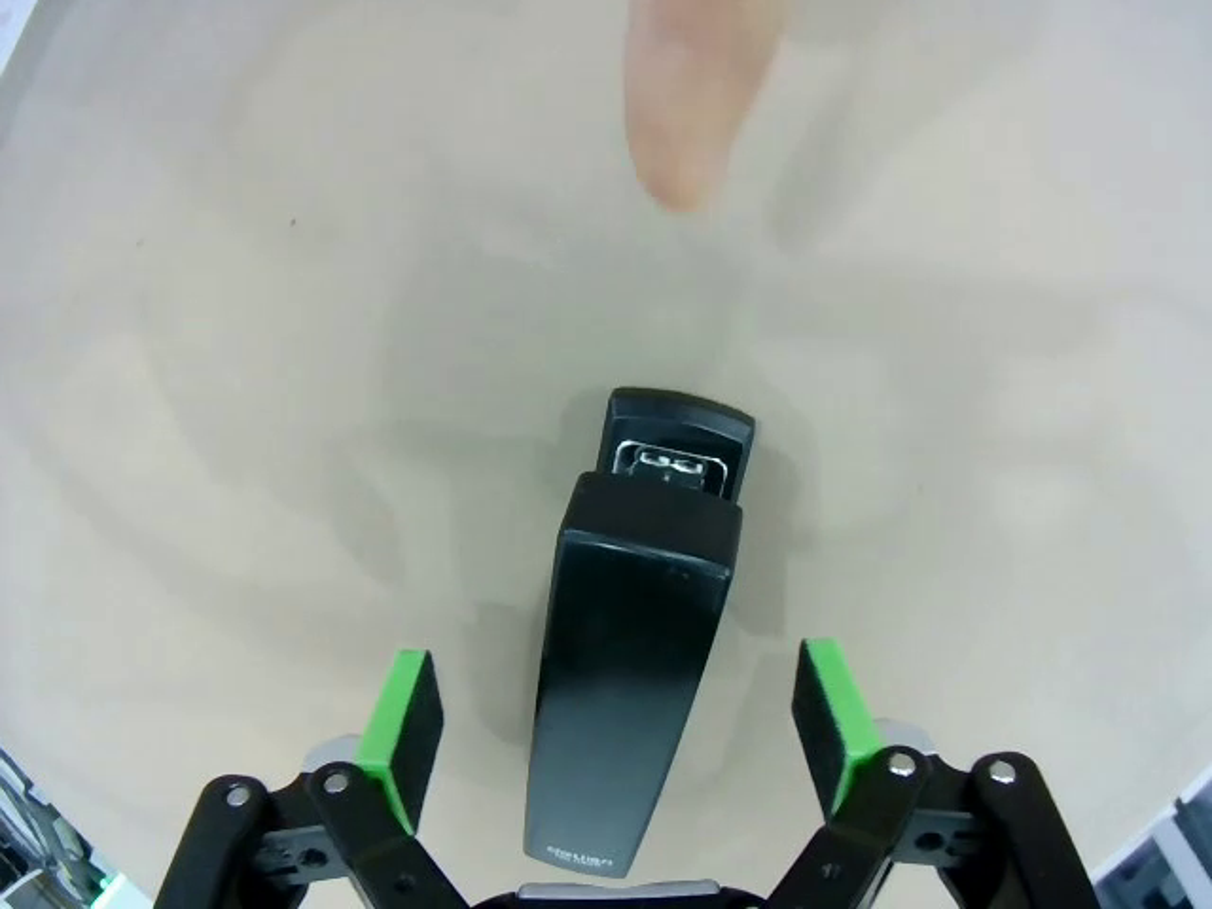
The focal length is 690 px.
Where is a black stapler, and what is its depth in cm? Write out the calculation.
Position in the image: (650, 531)
Edges: (547, 608), (707, 655)
Size in the image = sqrt((707 - 547)**2 + (655 - 608)**2) = 167 px
Physical size ~ 2.7 cm
Depth = focal length * physical size / size in the image = 690 * 2.7 / 167 = 11.2 cm
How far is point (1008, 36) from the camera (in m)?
0.113
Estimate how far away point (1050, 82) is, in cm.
11.4
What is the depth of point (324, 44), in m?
0.138
